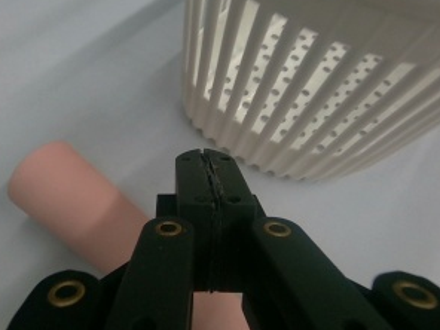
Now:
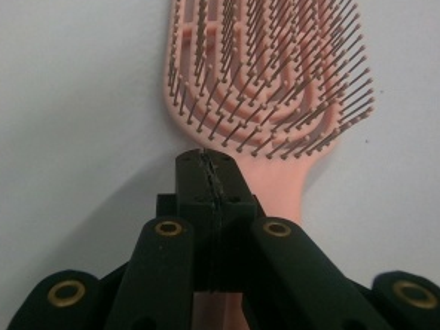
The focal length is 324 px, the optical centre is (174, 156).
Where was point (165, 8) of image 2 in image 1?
out of view
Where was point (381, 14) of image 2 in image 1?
out of view
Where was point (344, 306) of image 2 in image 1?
on the gripper
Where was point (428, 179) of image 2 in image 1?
out of view
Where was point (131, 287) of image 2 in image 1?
on the gripper
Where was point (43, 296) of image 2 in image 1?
on the gripper
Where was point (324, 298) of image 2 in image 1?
on the gripper
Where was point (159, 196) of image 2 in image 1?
on the gripper
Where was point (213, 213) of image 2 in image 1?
on the gripper
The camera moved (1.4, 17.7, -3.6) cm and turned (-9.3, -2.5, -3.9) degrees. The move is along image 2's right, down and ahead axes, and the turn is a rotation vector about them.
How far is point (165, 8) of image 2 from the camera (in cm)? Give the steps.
Same point in image 1: out of view, so can't triangulate
Depth by eye ≈ 14.8 cm
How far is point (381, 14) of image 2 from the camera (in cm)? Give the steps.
Same point in image 1: out of view, so can't triangulate
Depth by eye ≈ 15.6 cm
